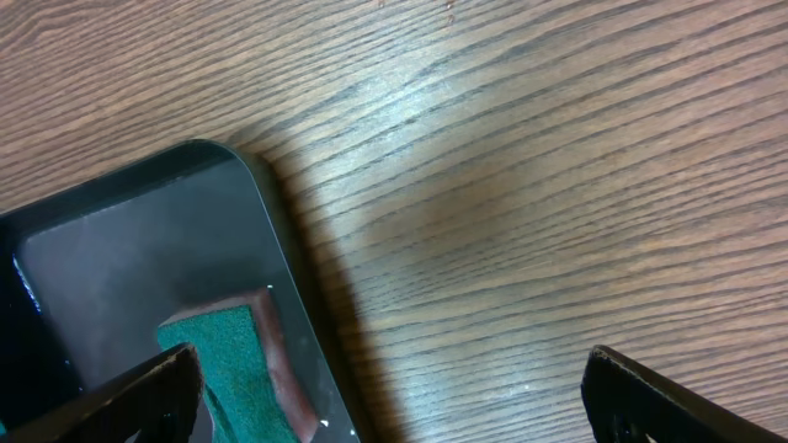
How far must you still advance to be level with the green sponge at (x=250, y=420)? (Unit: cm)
7.5
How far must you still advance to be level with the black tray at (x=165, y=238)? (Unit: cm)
12.7
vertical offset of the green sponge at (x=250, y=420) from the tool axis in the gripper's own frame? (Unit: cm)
11.2 down
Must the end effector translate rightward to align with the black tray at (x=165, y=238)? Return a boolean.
false
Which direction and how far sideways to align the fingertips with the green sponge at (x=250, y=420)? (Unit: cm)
7.4 to the left
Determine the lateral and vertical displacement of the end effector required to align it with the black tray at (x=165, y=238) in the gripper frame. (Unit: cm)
12.8 to the left, then 3.1 down
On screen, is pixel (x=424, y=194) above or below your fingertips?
above
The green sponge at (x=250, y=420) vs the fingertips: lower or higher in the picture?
lower
